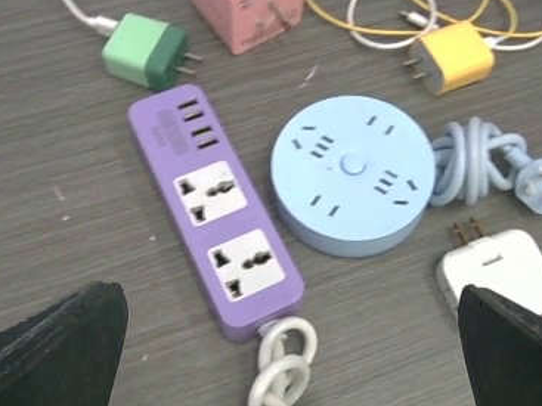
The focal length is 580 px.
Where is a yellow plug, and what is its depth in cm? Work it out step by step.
Location: (452, 56)
Opposite edges: (413, 70), (487, 44)
Apparent size = √((487 - 413)² + (70 - 44)²) = 78 px
Real size ≈ 5.3 cm
Distance = focal length · real size / apparent size = 580 · 5.3 / 78 = 39.4 cm
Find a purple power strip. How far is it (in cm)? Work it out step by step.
Location: (251, 279)
Opposite edges: (177, 228), (255, 192)
Apparent size = √((255 - 177)² + (228 - 192)²) = 86 px
Real size ≈ 4.9 cm
Distance = focal length · real size / apparent size = 580 · 4.9 / 86 = 33.0 cm
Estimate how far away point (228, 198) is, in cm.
33.6
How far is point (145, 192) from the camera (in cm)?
36.8
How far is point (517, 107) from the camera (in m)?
0.420
